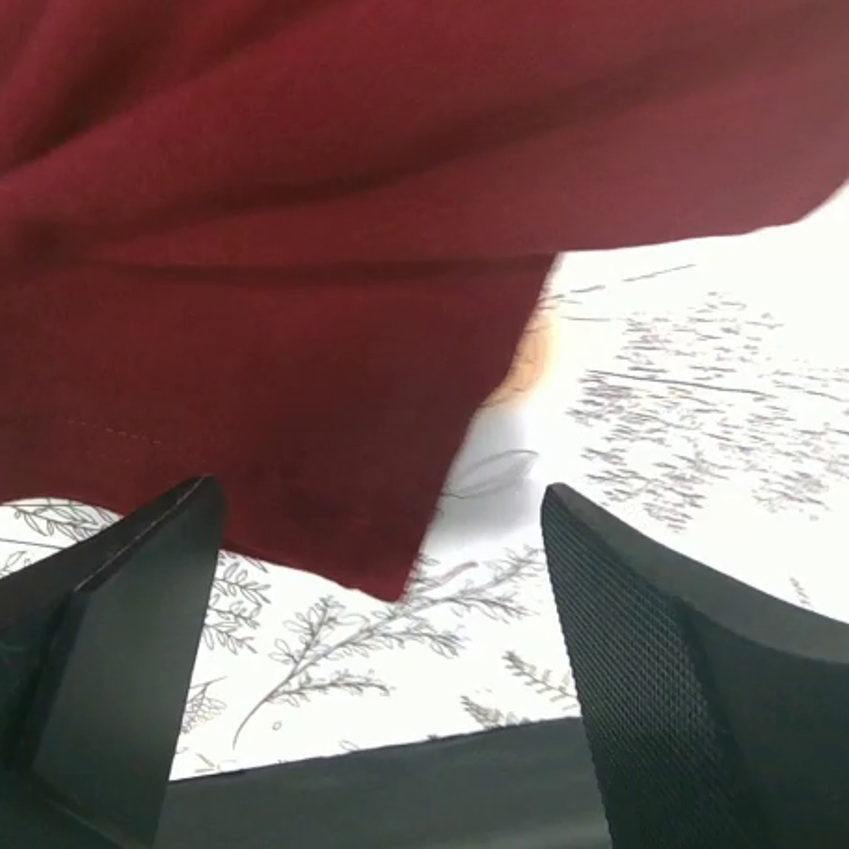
Q1. How far are the pincers' tips from the maroon cloth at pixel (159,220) (cm)?
A1. 6.7 cm.

